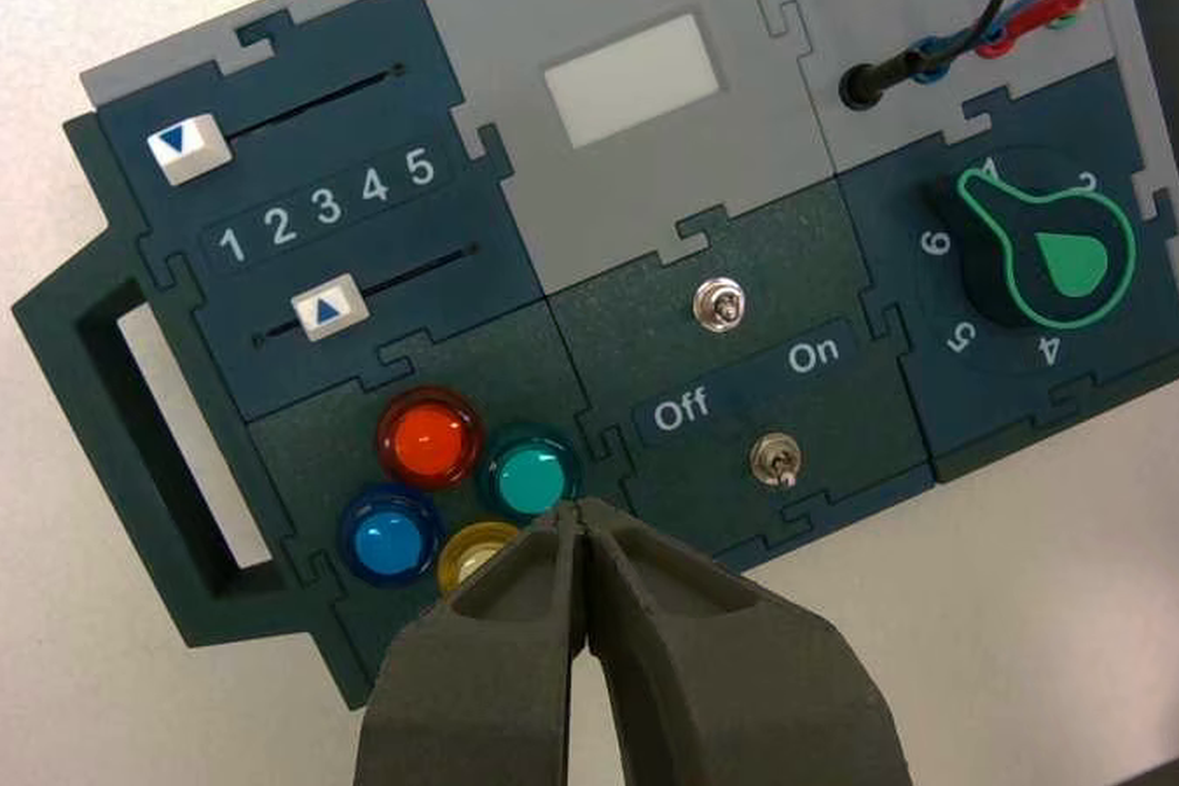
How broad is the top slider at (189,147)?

1.9 centimeters.

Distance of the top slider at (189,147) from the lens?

20.3 centimeters.

